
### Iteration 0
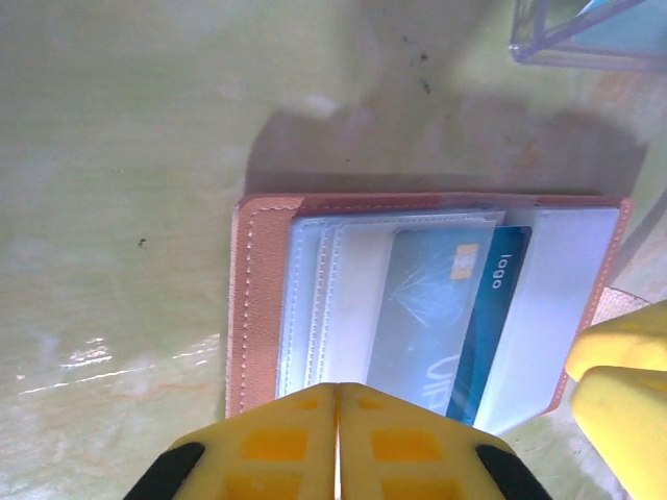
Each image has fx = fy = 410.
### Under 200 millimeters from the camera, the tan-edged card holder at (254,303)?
Yes

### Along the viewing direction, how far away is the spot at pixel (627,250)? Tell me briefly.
Roughly 189 millimeters.


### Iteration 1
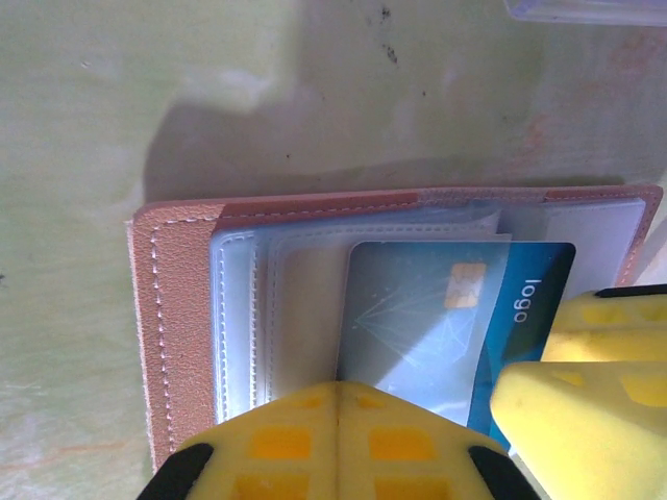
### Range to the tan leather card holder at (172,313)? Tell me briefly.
Looks like 76 millimeters.

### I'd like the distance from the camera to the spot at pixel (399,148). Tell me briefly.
Roughly 89 millimeters.

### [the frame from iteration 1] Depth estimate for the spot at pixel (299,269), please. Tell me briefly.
79 millimeters, roughly.

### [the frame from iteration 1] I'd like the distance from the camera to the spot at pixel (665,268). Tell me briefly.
176 millimeters or so.

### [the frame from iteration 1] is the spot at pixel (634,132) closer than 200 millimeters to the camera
Yes

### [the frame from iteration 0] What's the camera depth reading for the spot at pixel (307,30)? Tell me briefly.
Roughly 87 millimeters.

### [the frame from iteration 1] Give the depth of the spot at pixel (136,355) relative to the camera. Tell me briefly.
Roughly 80 millimeters from the viewpoint.

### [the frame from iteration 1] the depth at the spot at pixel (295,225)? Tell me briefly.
Approximately 77 millimeters.

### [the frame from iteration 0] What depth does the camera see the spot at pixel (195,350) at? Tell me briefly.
Estimated at 102 millimeters.

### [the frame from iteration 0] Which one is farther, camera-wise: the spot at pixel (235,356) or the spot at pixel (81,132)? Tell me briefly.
The spot at pixel (235,356), by depth.

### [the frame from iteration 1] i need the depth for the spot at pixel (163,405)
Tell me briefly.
The spot at pixel (163,405) sits about 86 millimeters away.

